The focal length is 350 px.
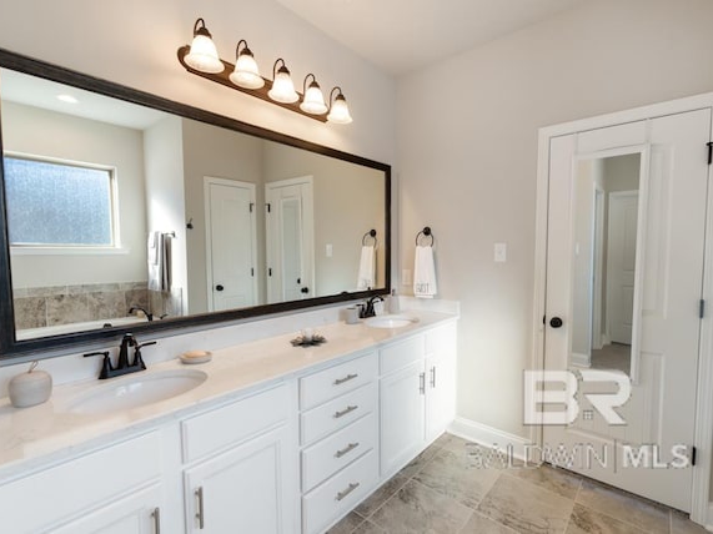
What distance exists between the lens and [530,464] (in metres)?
2.17

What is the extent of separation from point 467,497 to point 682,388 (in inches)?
48.7

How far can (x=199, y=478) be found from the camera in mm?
1210

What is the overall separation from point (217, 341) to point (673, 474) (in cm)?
241

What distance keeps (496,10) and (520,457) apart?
2.73 meters

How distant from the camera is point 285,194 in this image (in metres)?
2.08

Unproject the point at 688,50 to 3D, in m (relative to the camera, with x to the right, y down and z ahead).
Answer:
(1.59, -1.04, 1.61)

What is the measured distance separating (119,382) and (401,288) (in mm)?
1946

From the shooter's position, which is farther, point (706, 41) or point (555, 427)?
point (555, 427)

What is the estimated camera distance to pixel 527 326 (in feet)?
7.19

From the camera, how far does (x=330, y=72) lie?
2.28 meters

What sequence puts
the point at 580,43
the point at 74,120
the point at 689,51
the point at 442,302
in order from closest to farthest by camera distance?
1. the point at 74,120
2. the point at 689,51
3. the point at 580,43
4. the point at 442,302

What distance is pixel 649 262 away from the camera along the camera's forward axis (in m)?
1.75

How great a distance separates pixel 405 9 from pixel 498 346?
2.14 m

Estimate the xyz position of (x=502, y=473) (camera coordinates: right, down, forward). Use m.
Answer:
(0.89, 1.26, 2.11)

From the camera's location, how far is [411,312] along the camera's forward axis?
8.87 ft

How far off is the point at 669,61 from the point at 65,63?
2.63 m

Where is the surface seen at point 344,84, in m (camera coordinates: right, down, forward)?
(-0.08, -1.23, 2.38)

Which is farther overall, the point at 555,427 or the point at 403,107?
the point at 403,107

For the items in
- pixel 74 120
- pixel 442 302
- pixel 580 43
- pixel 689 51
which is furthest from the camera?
pixel 442 302

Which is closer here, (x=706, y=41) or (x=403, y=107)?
(x=706, y=41)

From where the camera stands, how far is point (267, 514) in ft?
4.63

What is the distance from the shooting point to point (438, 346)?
236cm
